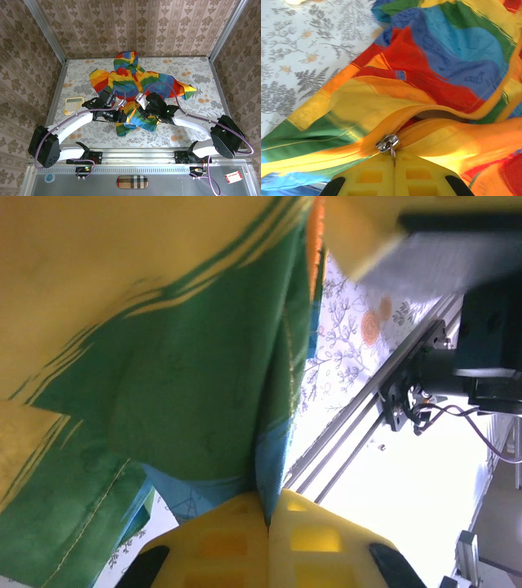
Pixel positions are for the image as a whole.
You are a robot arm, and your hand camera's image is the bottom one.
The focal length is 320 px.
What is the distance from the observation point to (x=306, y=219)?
0.222 feet

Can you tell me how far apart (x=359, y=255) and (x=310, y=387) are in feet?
0.671

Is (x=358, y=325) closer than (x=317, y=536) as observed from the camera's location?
No

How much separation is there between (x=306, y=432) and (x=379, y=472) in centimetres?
16.4

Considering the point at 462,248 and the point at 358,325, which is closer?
the point at 462,248

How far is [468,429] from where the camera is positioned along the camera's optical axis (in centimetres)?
65.9

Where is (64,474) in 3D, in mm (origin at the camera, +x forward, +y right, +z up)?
(149, -95, -39)

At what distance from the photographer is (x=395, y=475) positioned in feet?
1.406

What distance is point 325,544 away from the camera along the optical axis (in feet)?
0.234

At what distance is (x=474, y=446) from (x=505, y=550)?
53.6cm

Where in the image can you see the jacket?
[187,383]

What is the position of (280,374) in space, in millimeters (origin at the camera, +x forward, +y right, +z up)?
(76, 4, 4)

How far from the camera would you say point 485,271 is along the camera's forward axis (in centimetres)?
8.3

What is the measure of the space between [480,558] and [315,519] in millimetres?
1237

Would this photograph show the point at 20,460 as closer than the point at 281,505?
No

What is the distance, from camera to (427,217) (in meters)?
0.068

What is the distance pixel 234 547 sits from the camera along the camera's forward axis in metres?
0.065

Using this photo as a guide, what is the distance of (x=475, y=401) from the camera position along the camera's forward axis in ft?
1.216
